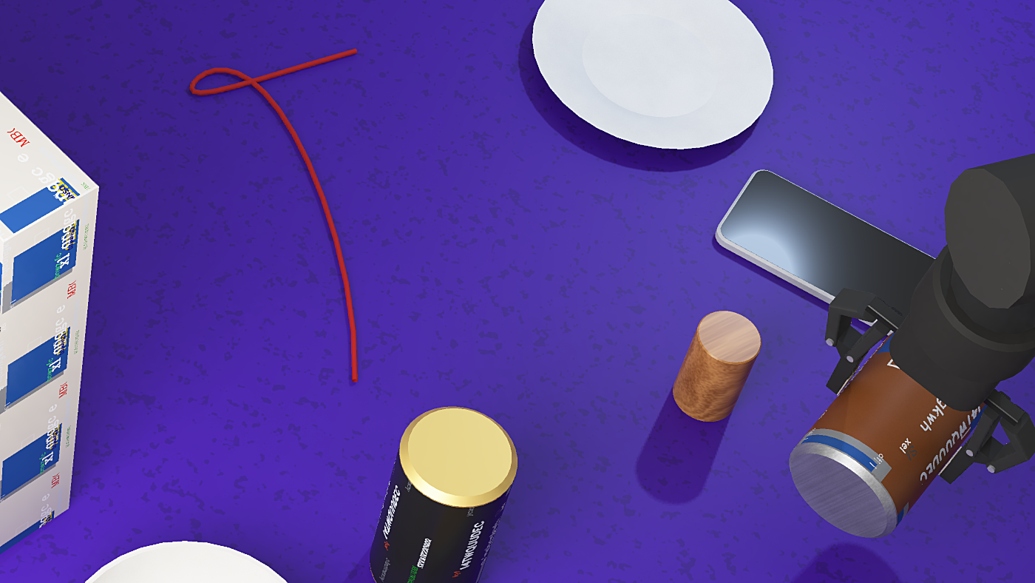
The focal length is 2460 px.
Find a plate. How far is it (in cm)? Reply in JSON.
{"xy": [655, 67], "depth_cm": 172.9}
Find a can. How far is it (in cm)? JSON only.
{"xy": [443, 499], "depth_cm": 133.5}
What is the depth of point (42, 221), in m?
1.181
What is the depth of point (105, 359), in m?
1.493
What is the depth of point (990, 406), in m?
1.363
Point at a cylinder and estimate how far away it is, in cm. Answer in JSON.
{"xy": [716, 365], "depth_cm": 150.7}
